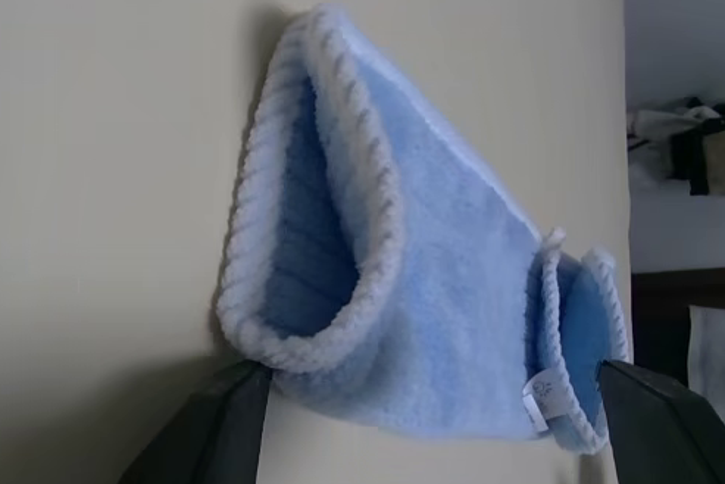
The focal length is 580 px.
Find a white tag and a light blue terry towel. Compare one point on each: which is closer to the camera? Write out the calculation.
White tag: pixel (543, 396), depth ≈ 27.7 cm
Light blue terry towel: pixel (434, 300), depth ≈ 18.6 cm
Comparison: 18.6 < 27.7
Answer: light blue terry towel
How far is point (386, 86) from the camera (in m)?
0.162
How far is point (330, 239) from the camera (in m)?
0.149
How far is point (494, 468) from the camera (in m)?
0.278
